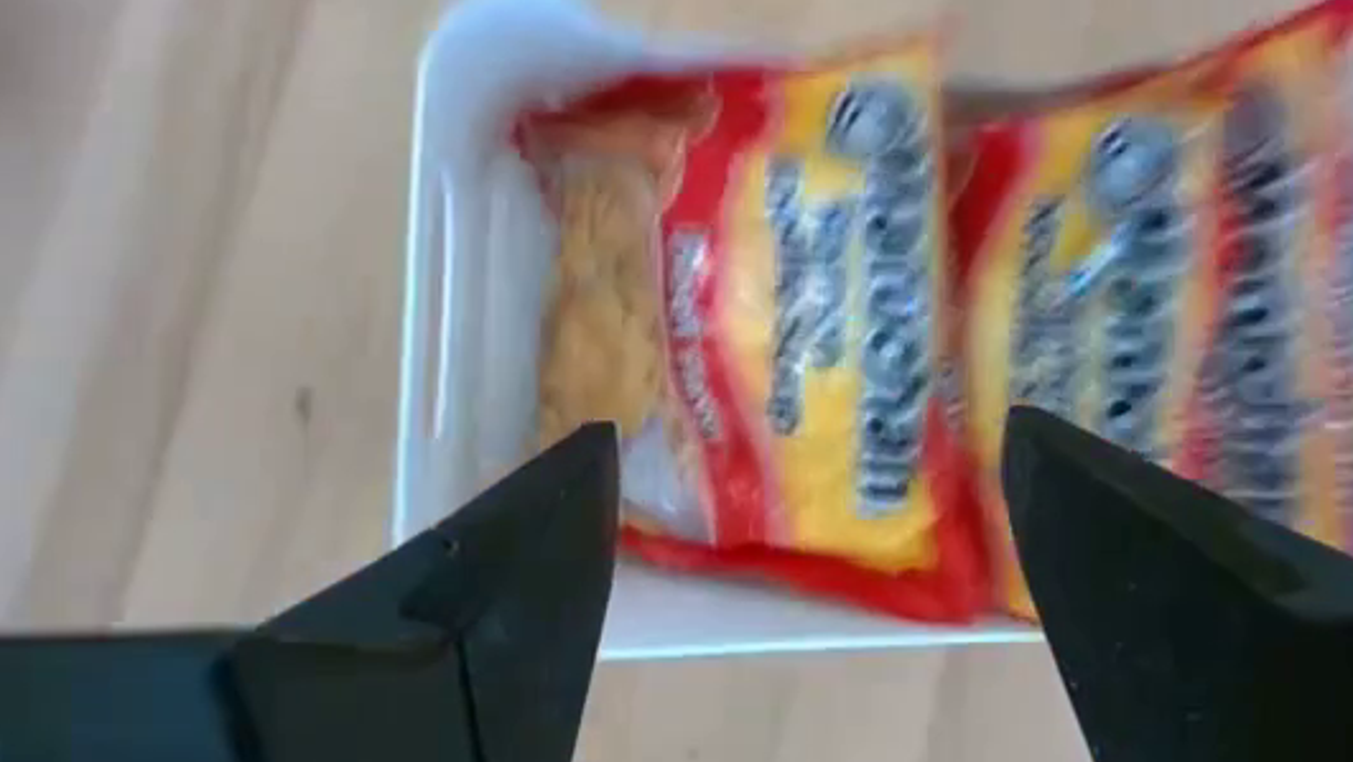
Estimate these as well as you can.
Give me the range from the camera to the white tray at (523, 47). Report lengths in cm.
Maybe 24.1 cm.
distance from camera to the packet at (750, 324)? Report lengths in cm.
The depth is 19.0 cm.
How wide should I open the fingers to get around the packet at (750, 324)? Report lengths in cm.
I'd estimate 10.4 cm.
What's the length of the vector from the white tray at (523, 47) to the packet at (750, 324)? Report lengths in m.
0.115 m
